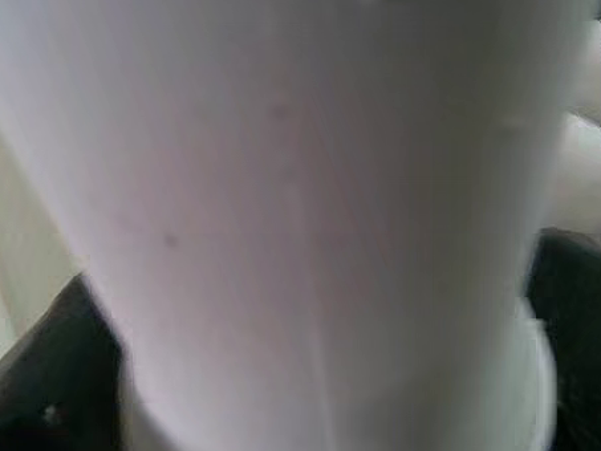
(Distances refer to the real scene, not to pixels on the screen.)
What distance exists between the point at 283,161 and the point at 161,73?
0.050ft

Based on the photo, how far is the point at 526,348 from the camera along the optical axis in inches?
2.56

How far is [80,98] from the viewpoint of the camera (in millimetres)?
62

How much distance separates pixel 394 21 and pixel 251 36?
1.3 cm

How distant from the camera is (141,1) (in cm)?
5.1

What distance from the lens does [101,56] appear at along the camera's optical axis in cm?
5.6

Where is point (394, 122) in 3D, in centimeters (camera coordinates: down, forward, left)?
(-1.0, 4.9, -0.9)

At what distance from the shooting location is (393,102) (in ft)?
0.159

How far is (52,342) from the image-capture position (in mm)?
64

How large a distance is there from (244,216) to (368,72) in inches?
0.74

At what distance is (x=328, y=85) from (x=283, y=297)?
0.88 inches

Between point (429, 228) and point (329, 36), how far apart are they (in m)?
0.022

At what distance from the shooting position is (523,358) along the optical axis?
64 millimetres

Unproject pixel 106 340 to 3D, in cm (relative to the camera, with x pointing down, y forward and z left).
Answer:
(1.4, 6.5, 2.4)

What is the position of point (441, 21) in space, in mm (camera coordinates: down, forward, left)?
(-19, 48, -13)

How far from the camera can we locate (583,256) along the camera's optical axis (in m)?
0.071

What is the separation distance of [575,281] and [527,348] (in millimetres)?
12

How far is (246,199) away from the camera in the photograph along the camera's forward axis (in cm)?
5.4
